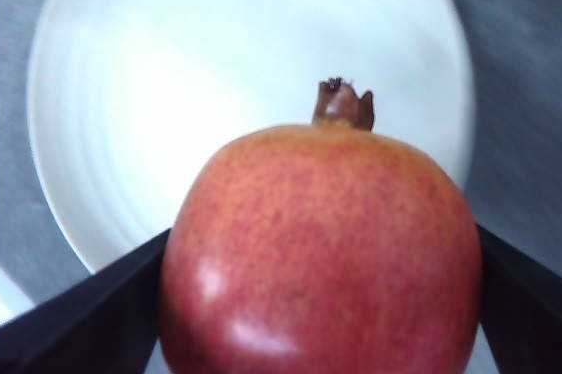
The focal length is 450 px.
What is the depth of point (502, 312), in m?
0.089
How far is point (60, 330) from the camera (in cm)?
7.0
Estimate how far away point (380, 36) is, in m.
0.196
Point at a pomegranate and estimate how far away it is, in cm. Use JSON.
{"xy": [324, 249], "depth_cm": 8.1}
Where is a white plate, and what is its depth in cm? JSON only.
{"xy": [199, 13], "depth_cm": 22.3}
